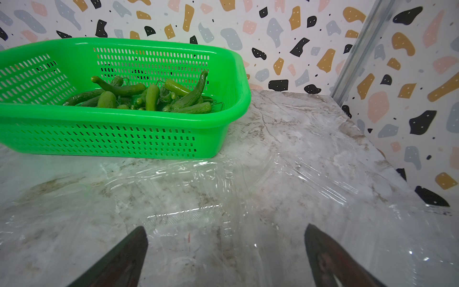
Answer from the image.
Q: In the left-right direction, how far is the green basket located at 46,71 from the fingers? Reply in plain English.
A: Taken left-right from the claw, the green basket located at 46,71 is located 327 mm left.
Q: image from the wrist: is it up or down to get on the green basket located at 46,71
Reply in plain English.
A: In this camera frame, the fingers aim at the green basket located at 46,71 once they move up.
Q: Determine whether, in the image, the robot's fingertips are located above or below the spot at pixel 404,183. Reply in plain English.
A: In the image, the robot's fingertips are below the spot at pixel 404,183.
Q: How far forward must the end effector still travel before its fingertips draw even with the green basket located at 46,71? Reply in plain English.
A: Moving straight along its axis, the tool tip reaches the level of the green basket located at 46,71 after 248 mm.
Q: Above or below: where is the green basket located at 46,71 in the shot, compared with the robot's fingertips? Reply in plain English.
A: The green basket located at 46,71 appears above the robot's fingertips in the shot.
